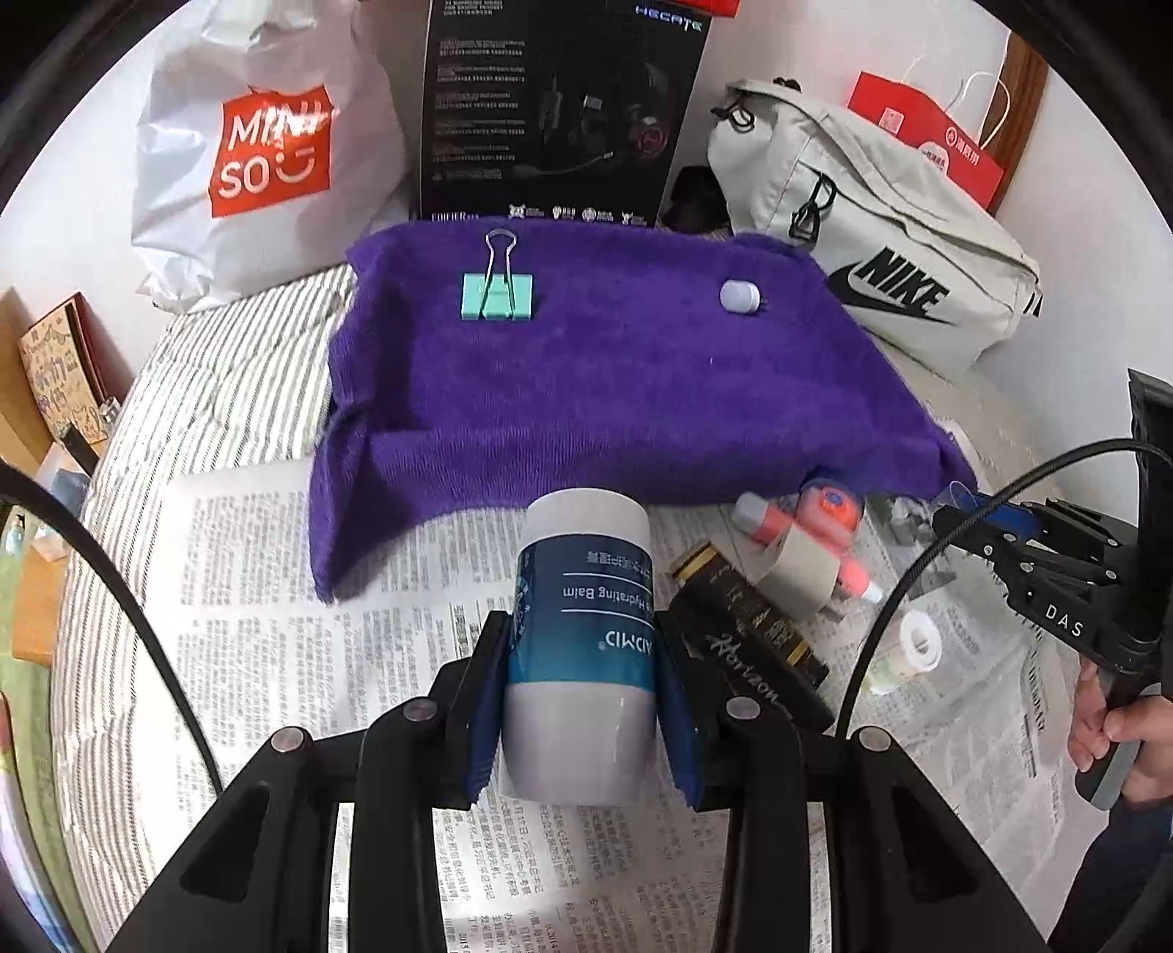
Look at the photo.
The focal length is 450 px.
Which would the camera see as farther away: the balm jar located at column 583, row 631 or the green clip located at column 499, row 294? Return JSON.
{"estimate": "green clip"}

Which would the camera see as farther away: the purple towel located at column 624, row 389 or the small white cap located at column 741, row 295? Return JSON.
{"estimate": "small white cap"}

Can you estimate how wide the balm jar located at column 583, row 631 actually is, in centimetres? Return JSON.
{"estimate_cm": 3.1}

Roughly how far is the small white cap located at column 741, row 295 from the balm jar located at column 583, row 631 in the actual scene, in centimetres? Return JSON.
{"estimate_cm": 28.4}

